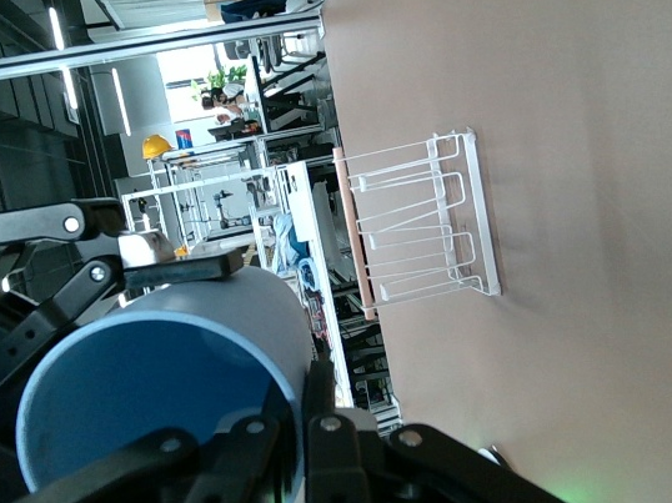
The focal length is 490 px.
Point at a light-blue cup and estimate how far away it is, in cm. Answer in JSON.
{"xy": [190, 358], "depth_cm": 19.9}
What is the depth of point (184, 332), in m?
0.199
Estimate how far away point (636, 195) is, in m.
0.400
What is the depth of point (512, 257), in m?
0.619
